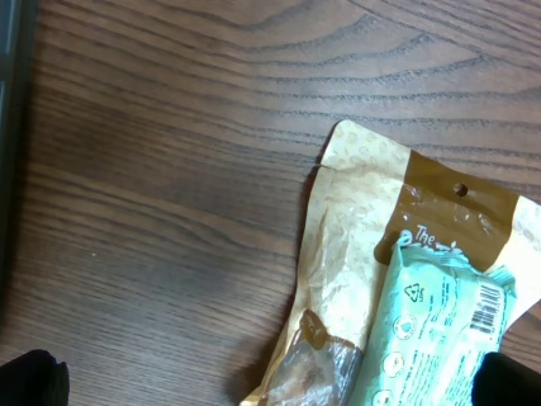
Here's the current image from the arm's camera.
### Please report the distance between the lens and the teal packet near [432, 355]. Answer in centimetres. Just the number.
20

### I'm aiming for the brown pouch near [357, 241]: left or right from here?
right

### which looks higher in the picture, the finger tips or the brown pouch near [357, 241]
the brown pouch near [357, 241]

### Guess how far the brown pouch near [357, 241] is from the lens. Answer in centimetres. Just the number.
21

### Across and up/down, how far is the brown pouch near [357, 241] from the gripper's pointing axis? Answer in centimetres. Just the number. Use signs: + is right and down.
[5, 3]

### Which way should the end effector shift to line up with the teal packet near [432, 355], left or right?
right

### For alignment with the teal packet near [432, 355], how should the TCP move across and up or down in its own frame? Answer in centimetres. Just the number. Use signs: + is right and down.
[9, 7]

